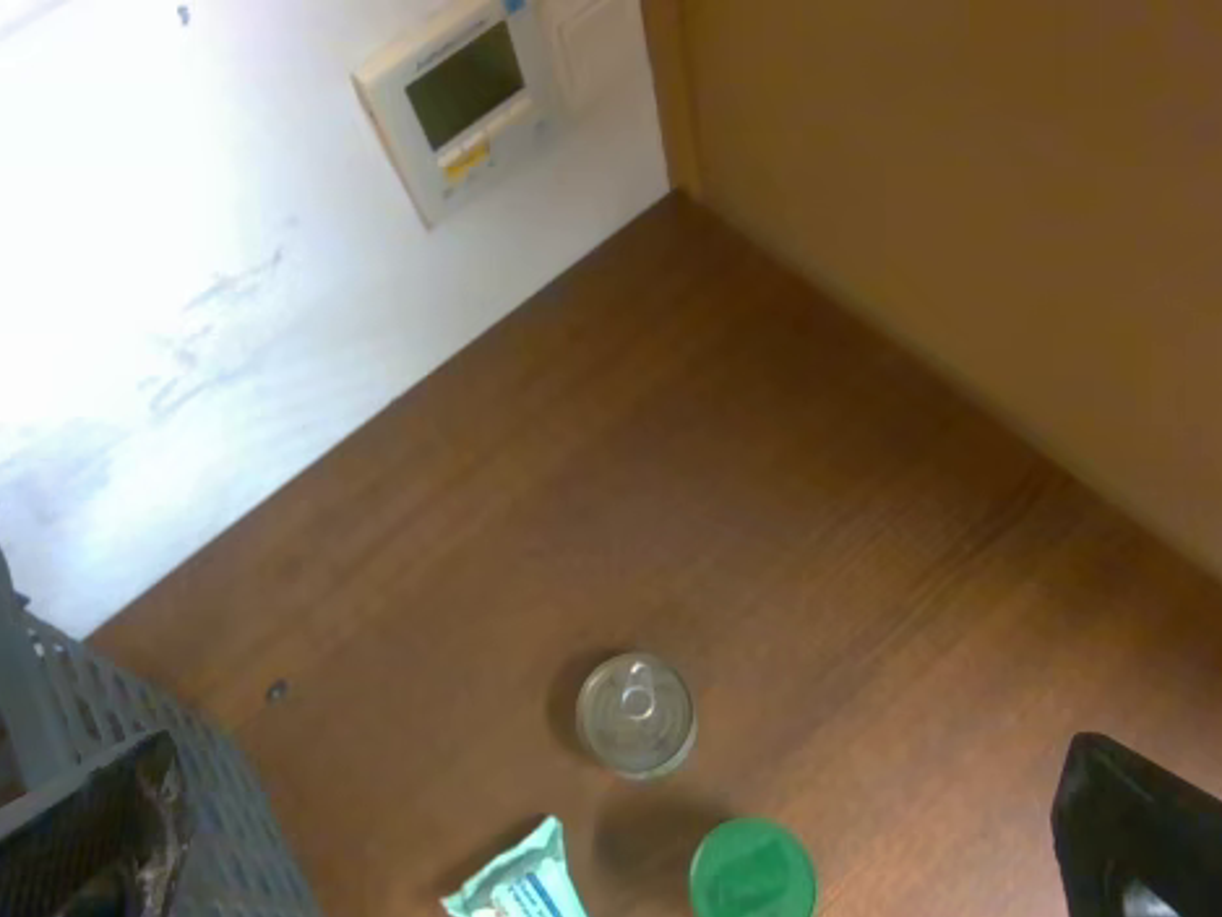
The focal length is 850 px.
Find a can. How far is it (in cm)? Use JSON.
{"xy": [639, 728], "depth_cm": 52.9}
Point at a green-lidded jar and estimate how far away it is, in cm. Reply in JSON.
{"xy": [754, 887], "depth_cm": 43.2}
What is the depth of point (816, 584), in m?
0.587
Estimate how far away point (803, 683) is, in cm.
55.7
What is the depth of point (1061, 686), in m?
0.533
